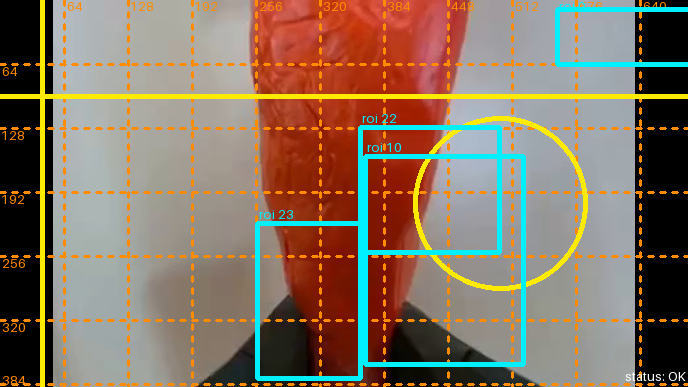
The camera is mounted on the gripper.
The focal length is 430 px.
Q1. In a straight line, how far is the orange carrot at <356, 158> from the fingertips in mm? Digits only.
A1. 54

